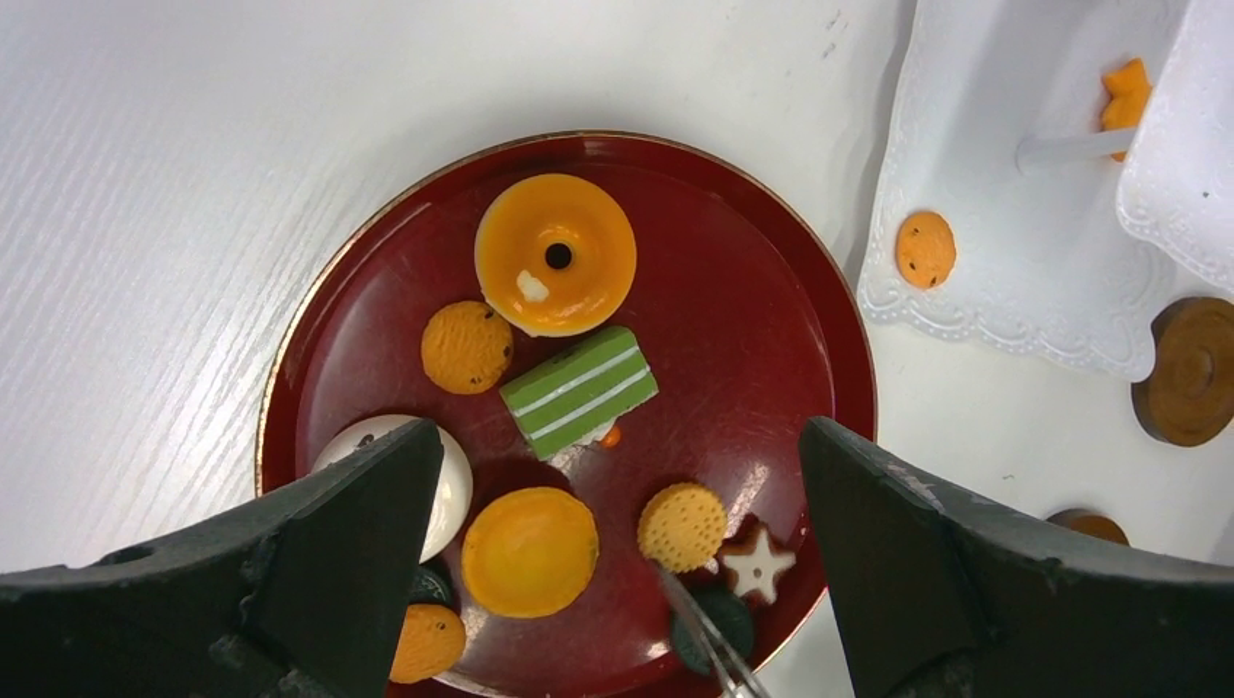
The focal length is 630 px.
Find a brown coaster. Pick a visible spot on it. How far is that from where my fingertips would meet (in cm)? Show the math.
Where the fingertips would meet: at (620, 428), depth ~ 14.9 cm
Brown coaster: at (1185, 396), depth ~ 44.9 cm
Ahead = object depth - fingertip depth = 44.9 - 14.9 = 30.0 cm
Right of the fingertips ~ 40.4 cm
Down from the fingertips ~ 1.5 cm
Straight-line distance = sqrt(ahead**2 + right**2 + down**2) = sqrt(30.0**2 + 40.4**2 + 1.5**2) = 50.3 cm
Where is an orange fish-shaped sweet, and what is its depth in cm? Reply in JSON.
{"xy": [1128, 87], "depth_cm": 38.7}
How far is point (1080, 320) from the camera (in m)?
0.405
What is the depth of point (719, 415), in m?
0.338
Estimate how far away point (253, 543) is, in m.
0.077
